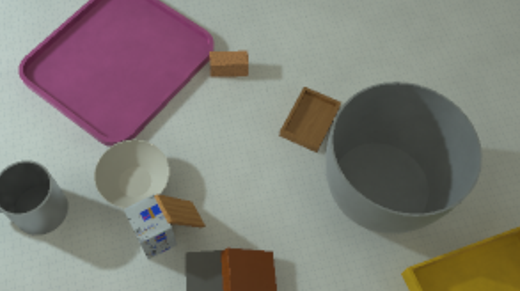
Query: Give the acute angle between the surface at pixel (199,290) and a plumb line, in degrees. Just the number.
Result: 90
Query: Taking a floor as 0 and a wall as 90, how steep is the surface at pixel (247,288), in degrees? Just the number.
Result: 27
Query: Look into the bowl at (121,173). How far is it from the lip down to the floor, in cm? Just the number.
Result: 3
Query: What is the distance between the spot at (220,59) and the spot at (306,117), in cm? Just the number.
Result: 17
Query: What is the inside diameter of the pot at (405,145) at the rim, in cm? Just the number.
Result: 19
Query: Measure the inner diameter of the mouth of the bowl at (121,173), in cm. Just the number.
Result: 11
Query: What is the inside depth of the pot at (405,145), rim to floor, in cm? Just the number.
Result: 13
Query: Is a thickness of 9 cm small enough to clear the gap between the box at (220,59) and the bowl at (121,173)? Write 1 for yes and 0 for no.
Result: 1
